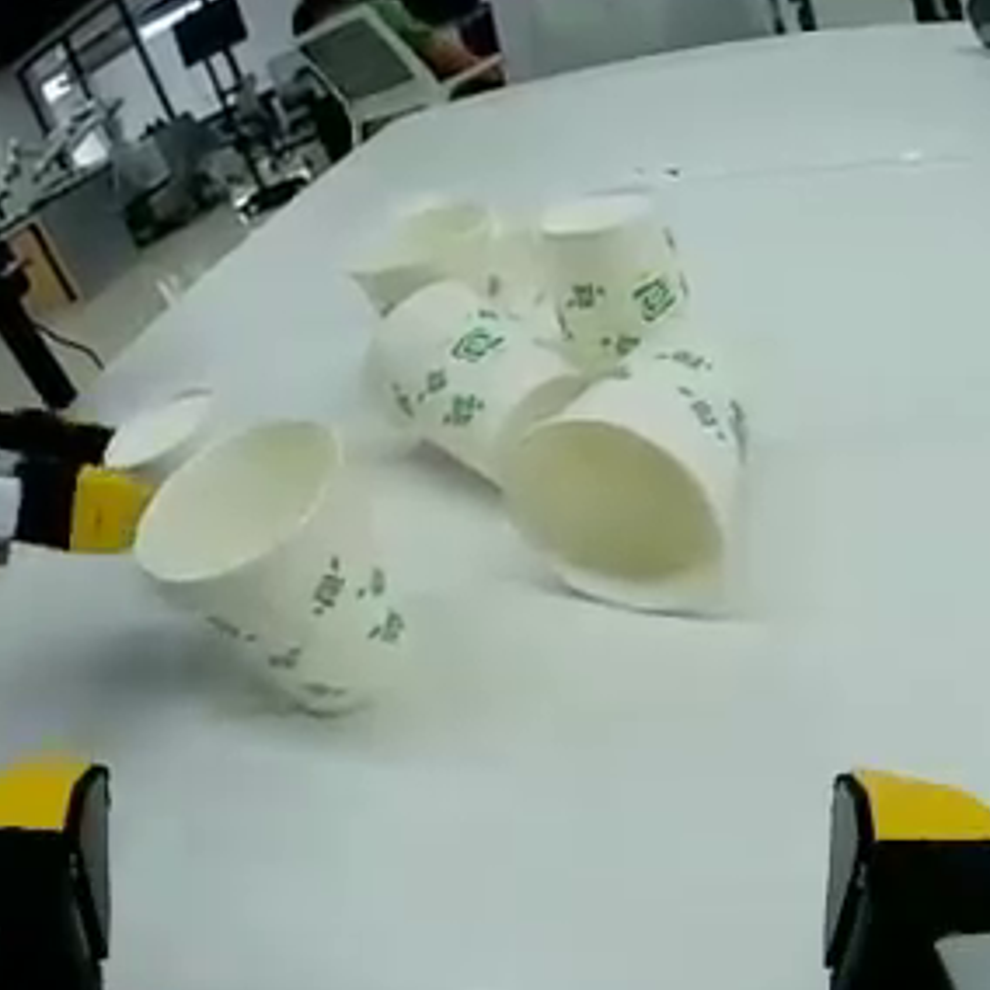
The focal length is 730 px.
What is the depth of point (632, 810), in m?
0.18
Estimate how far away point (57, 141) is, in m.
4.23
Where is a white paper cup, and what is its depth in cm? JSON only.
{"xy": [270, 594], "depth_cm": 19.9}
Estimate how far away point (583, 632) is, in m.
0.23
